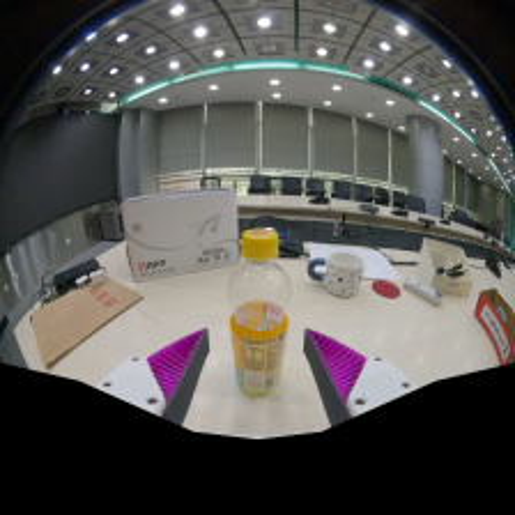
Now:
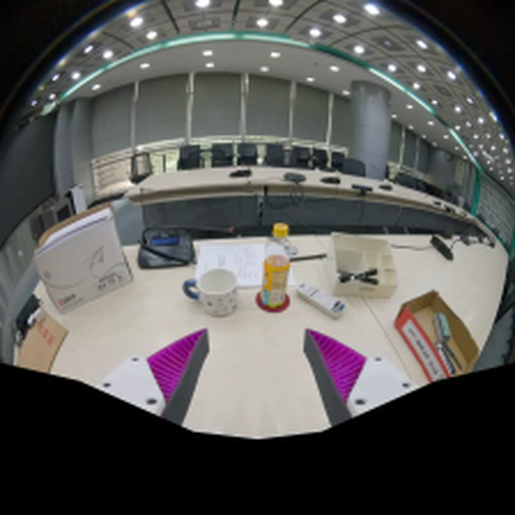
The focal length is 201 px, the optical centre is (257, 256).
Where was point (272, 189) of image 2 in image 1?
[350, 217]
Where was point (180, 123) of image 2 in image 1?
[250, 152]
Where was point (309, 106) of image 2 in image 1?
[370, 144]
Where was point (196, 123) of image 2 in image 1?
[266, 153]
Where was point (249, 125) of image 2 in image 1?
[316, 160]
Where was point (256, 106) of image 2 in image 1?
[322, 142]
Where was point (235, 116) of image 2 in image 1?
[303, 150]
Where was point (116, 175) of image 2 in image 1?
hidden
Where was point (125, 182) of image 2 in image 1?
hidden
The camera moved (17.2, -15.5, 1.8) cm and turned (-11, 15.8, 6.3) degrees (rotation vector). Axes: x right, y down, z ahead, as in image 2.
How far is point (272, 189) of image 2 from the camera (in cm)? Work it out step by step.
Same point in image 1: (350, 217)
Lens distortion: too large to triangulate
Estimated depth ≈ 170.6 cm
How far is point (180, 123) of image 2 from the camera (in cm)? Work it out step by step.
Same point in image 1: (250, 152)
Lens distortion: too large to triangulate
Estimated depth ≈ 368.9 cm
